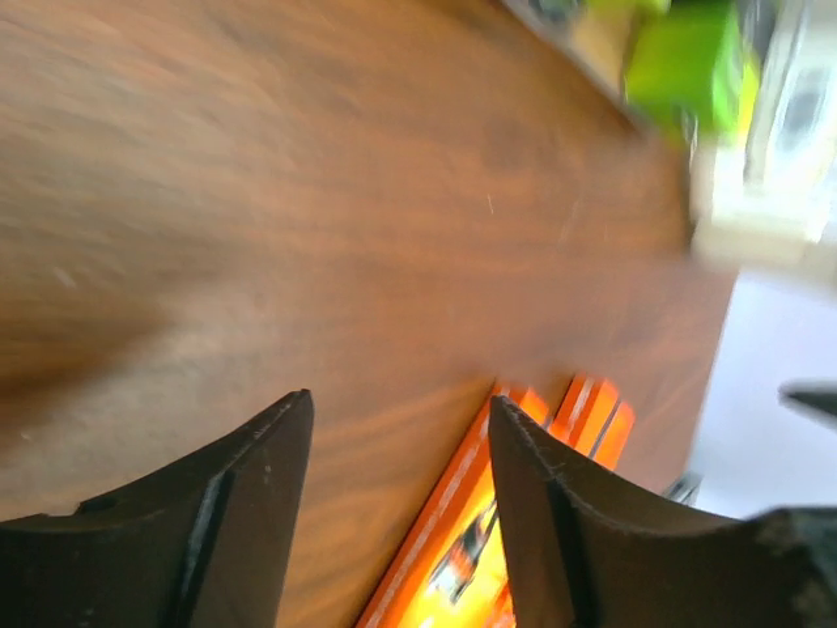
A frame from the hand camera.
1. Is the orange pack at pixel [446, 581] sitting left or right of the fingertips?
right
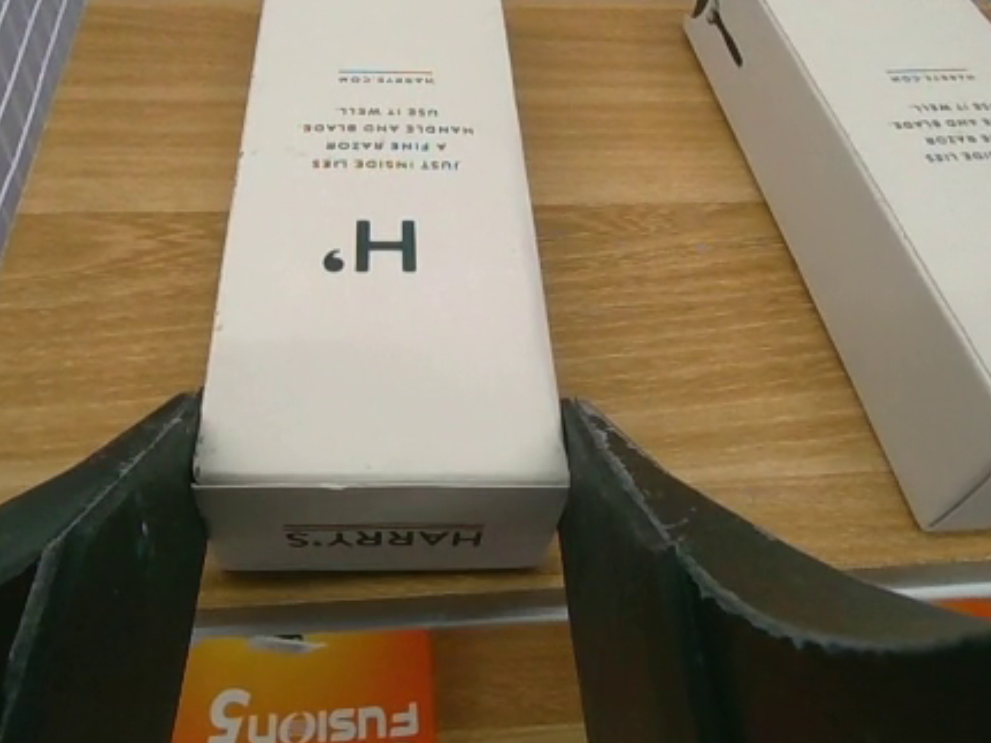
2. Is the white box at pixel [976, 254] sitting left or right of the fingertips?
right
